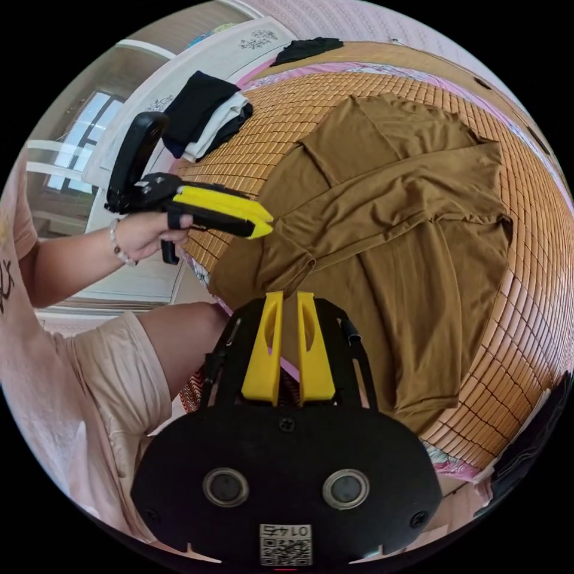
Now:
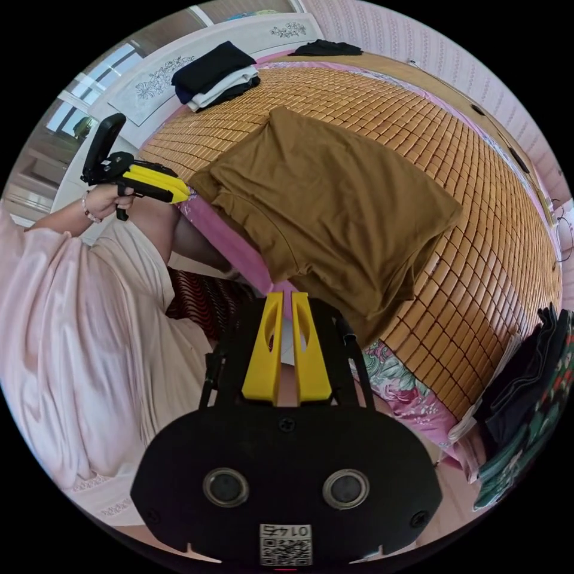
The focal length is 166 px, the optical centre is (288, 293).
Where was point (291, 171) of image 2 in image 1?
[347, 267]
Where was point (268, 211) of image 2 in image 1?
hidden
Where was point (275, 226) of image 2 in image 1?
hidden
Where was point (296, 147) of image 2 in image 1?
[342, 217]
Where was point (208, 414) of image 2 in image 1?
on the gripper
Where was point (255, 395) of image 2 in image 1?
on the gripper
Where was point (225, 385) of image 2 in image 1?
on the gripper
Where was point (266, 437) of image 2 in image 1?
on the gripper
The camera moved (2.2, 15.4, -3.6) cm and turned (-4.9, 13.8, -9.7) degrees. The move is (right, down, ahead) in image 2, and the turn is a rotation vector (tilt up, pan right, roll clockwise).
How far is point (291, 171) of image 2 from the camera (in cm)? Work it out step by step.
Match in image 1: (347, 267)
Lens distortion: too large to triangulate
Depth by eye ≈ 22.1 cm
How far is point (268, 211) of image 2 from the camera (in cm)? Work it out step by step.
Match in image 1: hidden, so can't triangulate
Depth by eye ≈ 22.3 cm
